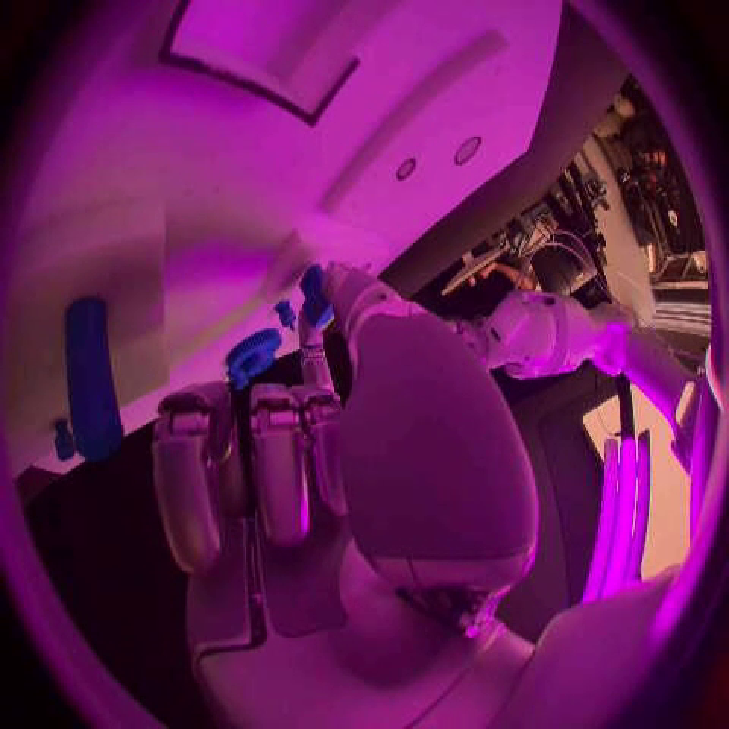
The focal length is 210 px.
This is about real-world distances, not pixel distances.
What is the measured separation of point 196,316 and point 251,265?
0.140 ft

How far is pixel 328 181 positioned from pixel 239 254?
53mm

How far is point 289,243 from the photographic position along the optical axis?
105mm

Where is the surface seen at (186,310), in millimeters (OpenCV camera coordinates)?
(-95, -24, 89)

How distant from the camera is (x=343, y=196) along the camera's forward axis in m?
0.091

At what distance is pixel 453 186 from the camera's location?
0.131 meters

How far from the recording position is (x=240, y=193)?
0.062m

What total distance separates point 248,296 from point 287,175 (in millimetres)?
75

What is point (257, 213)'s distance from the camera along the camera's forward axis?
0.248 feet

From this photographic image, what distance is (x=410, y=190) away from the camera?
4.48 inches

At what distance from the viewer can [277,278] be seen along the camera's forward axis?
0.127 m

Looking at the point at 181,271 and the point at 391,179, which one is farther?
the point at 391,179

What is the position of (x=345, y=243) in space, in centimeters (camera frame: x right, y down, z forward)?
(-0.9, -6.8, 13.6)

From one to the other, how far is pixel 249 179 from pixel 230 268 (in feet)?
0.143

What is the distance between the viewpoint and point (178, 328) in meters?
0.094

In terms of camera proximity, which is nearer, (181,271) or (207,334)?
(181,271)

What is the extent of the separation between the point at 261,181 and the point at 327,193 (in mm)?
36

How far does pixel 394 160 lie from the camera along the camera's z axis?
8.3cm

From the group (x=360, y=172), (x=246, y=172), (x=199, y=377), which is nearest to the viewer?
(x=246, y=172)

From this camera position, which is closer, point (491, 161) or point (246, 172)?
point (246, 172)

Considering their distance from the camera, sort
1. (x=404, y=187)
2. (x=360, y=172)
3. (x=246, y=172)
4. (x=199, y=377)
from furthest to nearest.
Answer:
(x=199, y=377) → (x=404, y=187) → (x=360, y=172) → (x=246, y=172)

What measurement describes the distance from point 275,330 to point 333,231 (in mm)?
115

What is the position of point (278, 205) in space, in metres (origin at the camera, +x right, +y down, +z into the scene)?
(-0.036, -0.058, 0.079)
